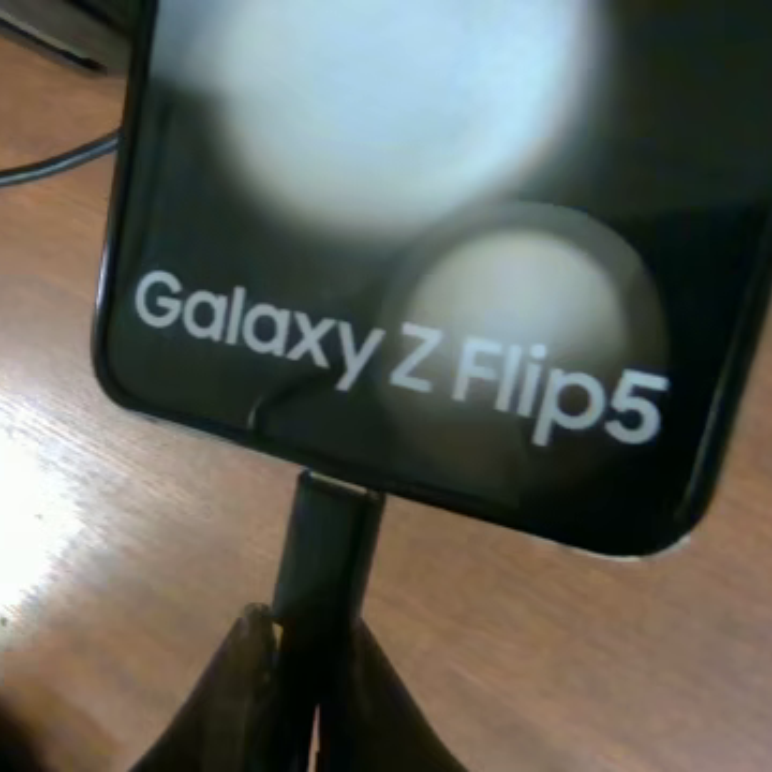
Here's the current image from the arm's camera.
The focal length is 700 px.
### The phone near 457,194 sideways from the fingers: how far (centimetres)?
right 1.6 cm

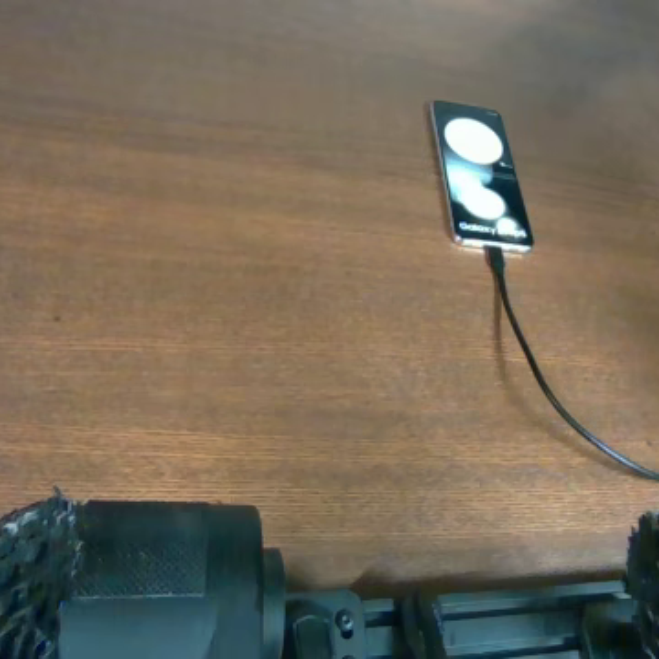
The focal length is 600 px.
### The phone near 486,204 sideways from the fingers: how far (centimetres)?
right 10.2 cm

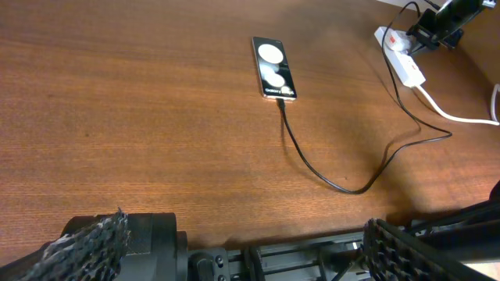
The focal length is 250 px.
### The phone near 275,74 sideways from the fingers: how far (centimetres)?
right 4.9 cm

